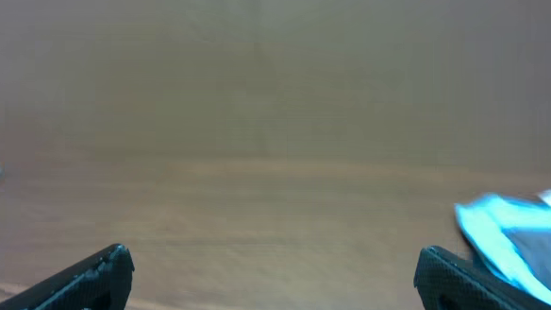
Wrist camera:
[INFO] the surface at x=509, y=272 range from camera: 0.322 m
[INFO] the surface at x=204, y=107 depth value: 0.617 m
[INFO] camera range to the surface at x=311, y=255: 0.384 m
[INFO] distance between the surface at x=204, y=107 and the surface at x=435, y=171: 0.470 m
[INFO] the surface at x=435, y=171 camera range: 0.588 m
